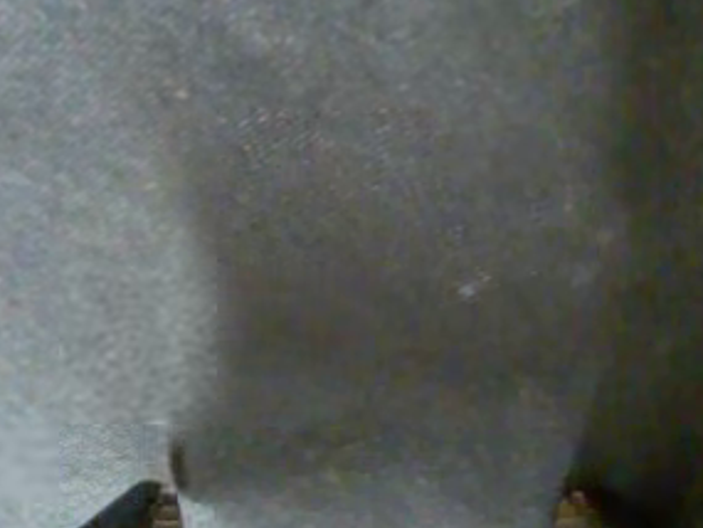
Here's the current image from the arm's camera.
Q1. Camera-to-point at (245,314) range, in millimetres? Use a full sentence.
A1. Along the camera's viewing axis, the point at (245,314) is 93 millimetres out.

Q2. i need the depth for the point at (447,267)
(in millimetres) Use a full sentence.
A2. Looking through the camera, the point at (447,267) is about 83 millimetres away.

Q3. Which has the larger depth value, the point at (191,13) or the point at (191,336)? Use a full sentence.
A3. Of the point at (191,13) and the point at (191,336), the one farther from the camera is the point at (191,336).

